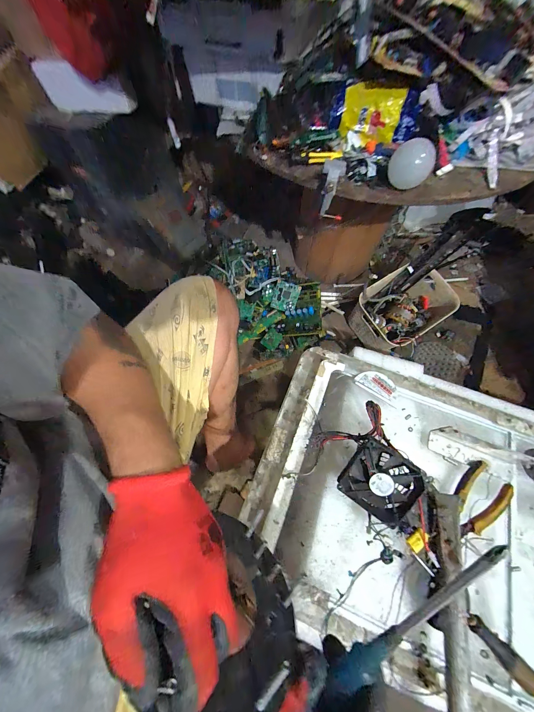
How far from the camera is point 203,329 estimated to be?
35.6cm

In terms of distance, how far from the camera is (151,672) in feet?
0.491

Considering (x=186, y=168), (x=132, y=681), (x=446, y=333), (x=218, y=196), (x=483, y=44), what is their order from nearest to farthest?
(x=132, y=681) < (x=483, y=44) < (x=446, y=333) < (x=186, y=168) < (x=218, y=196)

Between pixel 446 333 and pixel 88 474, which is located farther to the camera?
pixel 446 333

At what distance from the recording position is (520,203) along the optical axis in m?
1.102

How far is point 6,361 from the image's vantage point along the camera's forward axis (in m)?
0.193

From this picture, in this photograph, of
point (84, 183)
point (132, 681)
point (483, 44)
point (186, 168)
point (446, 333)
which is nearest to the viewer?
point (132, 681)

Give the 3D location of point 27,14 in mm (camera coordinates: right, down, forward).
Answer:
(-600, -856, 608)

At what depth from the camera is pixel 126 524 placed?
0.585 feet

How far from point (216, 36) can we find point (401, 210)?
71.5 cm

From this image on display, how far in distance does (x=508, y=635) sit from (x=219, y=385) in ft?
1.710

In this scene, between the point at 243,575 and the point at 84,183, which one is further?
the point at 84,183

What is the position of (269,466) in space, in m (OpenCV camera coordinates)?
(0.004, 0.182, 0.400)

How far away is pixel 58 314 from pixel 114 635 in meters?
0.260

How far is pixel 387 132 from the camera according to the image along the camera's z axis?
1.452 ft

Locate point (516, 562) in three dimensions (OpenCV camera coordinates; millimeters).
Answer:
(360, 297, 349)

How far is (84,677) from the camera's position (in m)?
0.193

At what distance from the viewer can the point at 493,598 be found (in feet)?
1.100

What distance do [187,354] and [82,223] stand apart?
115.5 cm

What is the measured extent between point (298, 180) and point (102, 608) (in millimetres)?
584

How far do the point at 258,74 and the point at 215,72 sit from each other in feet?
0.343

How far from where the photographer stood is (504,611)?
1.073 ft

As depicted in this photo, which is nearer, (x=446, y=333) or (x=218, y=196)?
(x=446, y=333)
